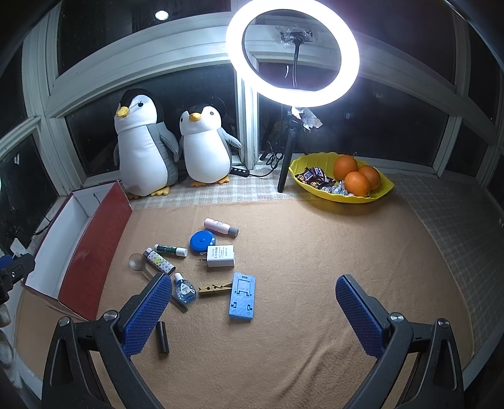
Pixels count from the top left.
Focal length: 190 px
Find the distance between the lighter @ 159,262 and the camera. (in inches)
13.1 in

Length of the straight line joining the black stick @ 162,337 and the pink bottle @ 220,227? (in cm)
23.5 cm

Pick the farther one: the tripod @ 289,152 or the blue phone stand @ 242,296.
The tripod

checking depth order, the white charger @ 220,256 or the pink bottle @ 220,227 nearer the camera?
The white charger

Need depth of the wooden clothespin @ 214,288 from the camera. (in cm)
29.8 cm

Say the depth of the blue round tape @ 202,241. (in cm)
36.5 cm

